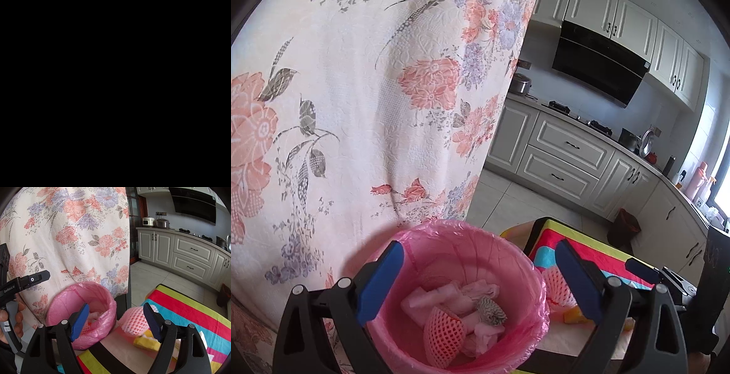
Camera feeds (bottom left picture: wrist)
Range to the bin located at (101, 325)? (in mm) 194 mm from the camera.
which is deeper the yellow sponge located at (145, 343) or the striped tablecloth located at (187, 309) That's the striped tablecloth.
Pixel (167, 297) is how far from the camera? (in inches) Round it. Depth: 13 in.
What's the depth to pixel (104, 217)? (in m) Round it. Depth: 0.33 m.
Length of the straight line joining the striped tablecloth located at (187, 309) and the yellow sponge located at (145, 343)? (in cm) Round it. They're about 23 cm apart.
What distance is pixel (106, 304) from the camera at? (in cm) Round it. Around 35 cm.
